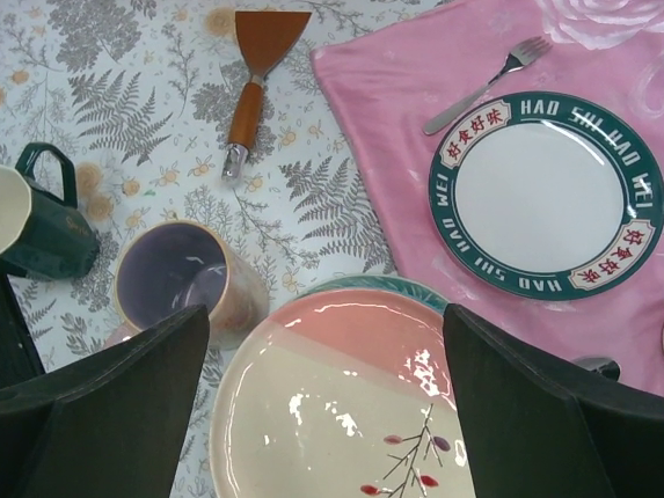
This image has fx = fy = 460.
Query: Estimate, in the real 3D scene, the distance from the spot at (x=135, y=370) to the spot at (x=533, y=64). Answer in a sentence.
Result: Measured point to point, the spot at (x=135, y=370) and the spot at (x=533, y=64) are 48.7 cm apart.
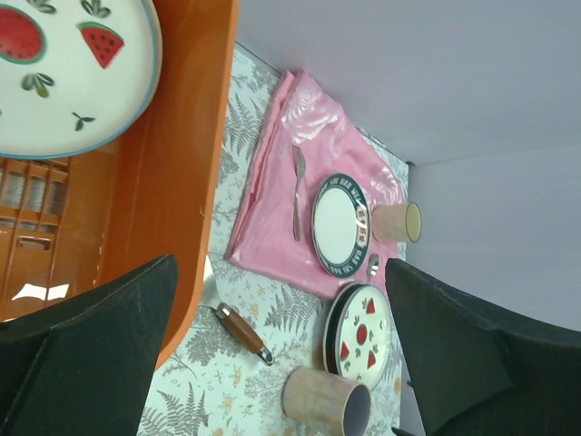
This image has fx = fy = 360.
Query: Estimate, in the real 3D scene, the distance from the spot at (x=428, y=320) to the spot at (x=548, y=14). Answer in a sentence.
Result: Measured point to point, the spot at (x=428, y=320) and the spot at (x=548, y=14) are 54.1 cm apart.
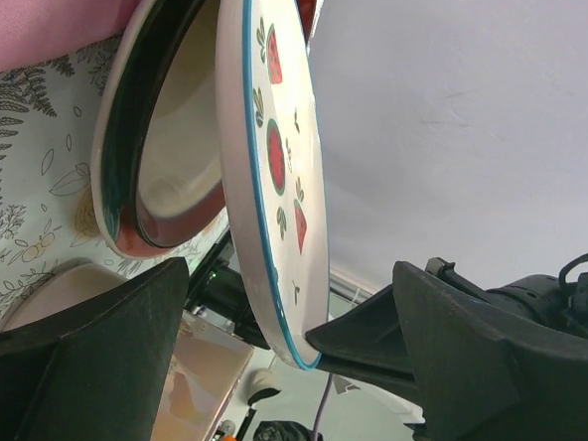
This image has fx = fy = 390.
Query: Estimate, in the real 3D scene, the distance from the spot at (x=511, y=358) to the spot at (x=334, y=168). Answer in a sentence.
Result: Measured point to point, the spot at (x=511, y=358) and the spot at (x=334, y=168) are 61.5 cm apart.
